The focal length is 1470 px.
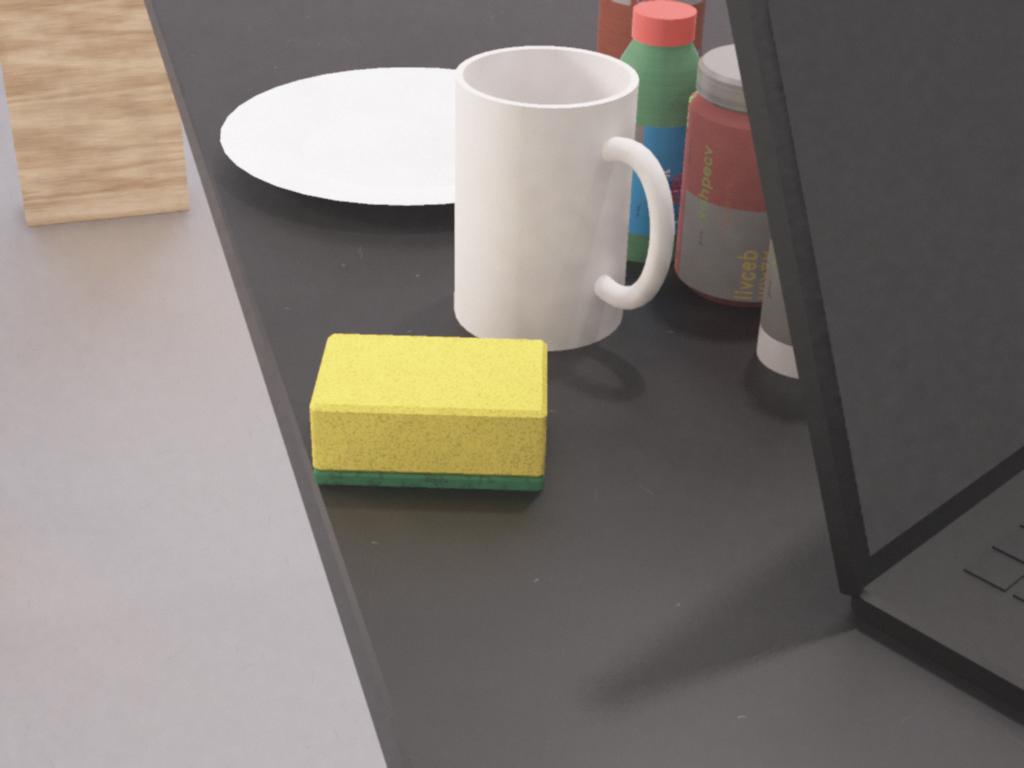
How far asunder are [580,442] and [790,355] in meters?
0.109

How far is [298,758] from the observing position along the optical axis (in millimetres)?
1726

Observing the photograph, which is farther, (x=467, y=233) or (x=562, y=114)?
(x=467, y=233)

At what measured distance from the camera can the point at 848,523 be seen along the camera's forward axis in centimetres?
49.2

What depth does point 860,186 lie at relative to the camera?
0.487 metres

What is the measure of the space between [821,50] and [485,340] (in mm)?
186

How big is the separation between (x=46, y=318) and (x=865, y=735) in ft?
7.810

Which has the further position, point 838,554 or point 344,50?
point 344,50

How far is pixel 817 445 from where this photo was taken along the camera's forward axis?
48.8 centimetres

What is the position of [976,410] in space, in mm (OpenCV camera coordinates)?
(170, 10, 539)

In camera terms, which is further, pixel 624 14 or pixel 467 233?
pixel 624 14

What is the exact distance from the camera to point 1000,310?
0.546 meters

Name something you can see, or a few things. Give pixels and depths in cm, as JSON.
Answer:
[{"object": "plate", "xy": [353, 136], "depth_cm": 86.4}, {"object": "sponge", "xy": [430, 413], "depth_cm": 54.7}]

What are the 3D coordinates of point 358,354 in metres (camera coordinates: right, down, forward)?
(-0.060, -0.012, 0.580)

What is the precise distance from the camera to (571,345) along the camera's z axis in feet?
2.164

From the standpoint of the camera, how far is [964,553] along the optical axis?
1.696 ft

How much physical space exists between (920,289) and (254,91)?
0.546 metres

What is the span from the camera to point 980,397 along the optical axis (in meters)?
0.540
